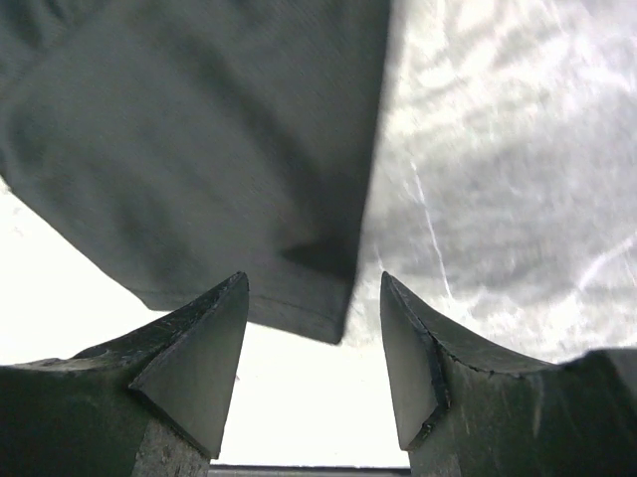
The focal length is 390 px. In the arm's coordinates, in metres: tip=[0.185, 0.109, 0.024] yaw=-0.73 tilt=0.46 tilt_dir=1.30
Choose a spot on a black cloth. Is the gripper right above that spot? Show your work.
Black cloth: pixel (189, 138)
Going straight down, the gripper lands at: (322, 263)
Offset right in the image: about -0.052 m
Offset up in the image: about 0.050 m
Image right, in the arm's axes = (cos(yaw), sin(yaw)) = (cos(-0.73), sin(-0.73)) = (0.745, -0.667)
Image up, in the arm's axes = (-sin(yaw), cos(yaw)) = (0.667, 0.745)
Move = offset right * image right + offset up * image up = -0.052 * (0.745, -0.667) + 0.050 * (0.667, 0.745) = (-0.005, 0.072) m
New position = tip + move = (0.185, 0.109) + (-0.005, 0.072) = (0.180, 0.181) m
Distance to move = sqrt((-0.005)^2 + 0.072^2) = 0.072 m
Lined up (within 0.02 m)? 0.072 >= 0.02, so no
